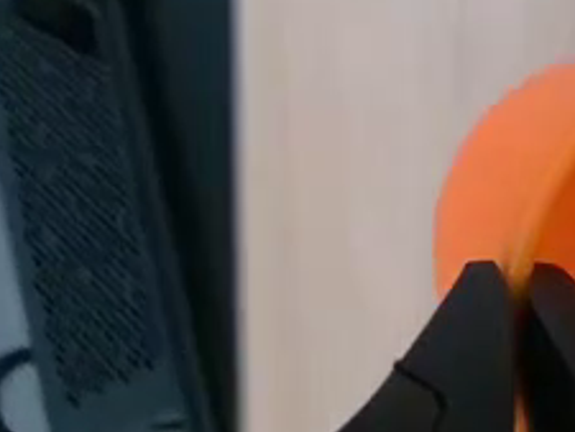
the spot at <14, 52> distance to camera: 1012 mm
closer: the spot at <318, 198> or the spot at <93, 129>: The spot at <318, 198>
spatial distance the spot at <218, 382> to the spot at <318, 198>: 201 mm
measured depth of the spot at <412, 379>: 73 mm
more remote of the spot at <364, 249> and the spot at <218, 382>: The spot at <218, 382>
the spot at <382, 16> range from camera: 312 mm
